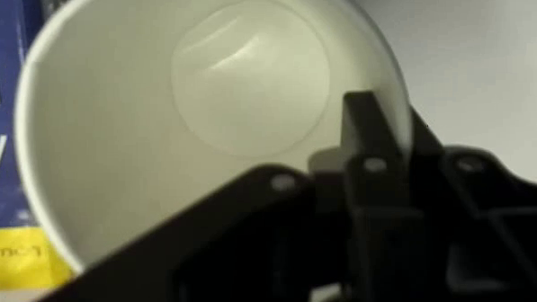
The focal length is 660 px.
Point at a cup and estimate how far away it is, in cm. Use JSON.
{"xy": [197, 62], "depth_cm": 21.7}
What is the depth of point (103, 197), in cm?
18.0
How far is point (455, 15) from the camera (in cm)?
27.2
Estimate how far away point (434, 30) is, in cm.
27.2
